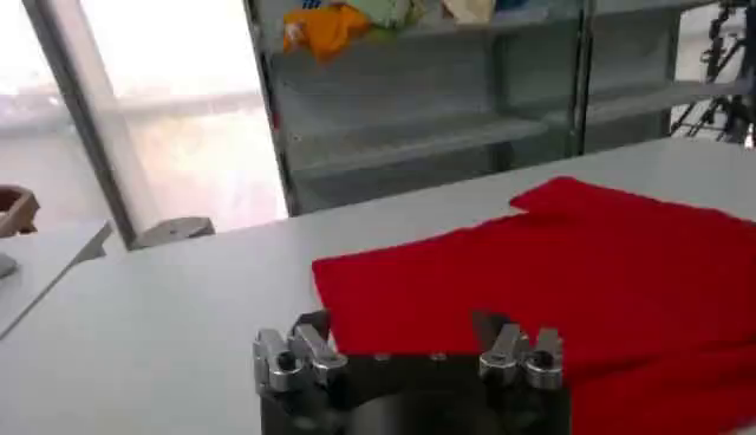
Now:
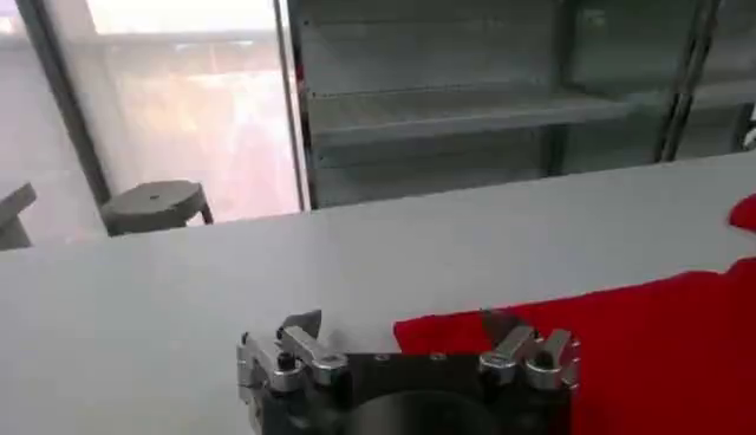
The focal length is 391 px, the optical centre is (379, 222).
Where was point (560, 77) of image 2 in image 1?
[497, 105]
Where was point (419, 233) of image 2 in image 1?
[339, 226]
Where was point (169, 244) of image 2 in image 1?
[202, 243]
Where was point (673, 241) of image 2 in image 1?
[474, 218]
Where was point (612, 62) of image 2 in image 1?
[540, 88]
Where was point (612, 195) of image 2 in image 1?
[459, 196]
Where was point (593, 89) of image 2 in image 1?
[521, 113]
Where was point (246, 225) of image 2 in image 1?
[244, 230]
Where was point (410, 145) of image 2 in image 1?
[378, 171]
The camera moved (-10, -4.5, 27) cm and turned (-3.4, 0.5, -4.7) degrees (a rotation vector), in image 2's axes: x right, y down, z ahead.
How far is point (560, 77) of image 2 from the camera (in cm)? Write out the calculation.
In image 1: (497, 105)
Lens distortion: small
Without the rotation = (497, 105) rotated by (3.4, -0.5, 4.7) degrees = (506, 90)
Disparity in x = 506 - 560 = -54 px
Pixels from centre = 506 - 379 = 127 px
Depth = (focal length × move right - pixels from centre × move ahead) / disparity = (391 × (-10) - 127 × 27) / (-54) = (-3910 - 3429) / (-54) = -7339 / (-54) = 135.9 cm
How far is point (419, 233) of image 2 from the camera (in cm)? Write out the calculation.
In image 1: (339, 226)
Lens distortion: small
Without the rotation = (339, 226) rotated by (3.4, -0.5, 4.7) degrees = (336, 199)
Disparity in x = 336 - 419 = -83 px
Pixels from centre = 336 - 379 = -43 px
Depth = (focal length × move right - pixels from centre × move ahead) / disparity = (391 × (-10) - (-43) × 27) / (-83) = (-3910 - (-1161)) / (-83) = -2749 / (-83) = 33.1 cm
